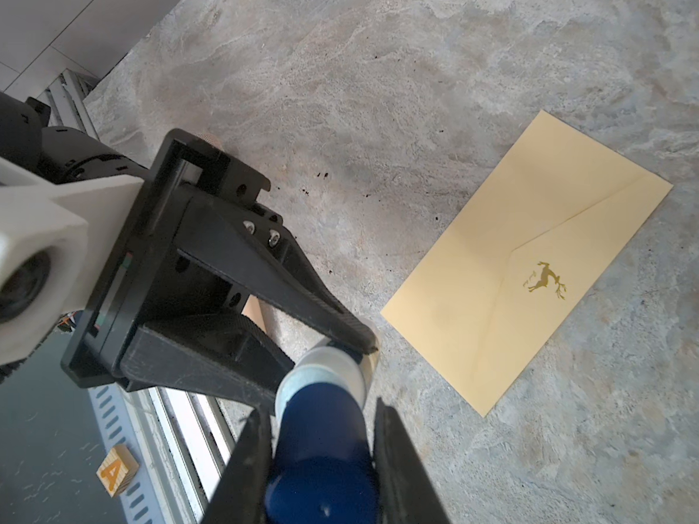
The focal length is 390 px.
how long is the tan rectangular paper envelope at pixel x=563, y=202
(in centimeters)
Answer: 22.0 cm
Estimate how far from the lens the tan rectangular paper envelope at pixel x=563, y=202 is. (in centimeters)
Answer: 32.3 cm
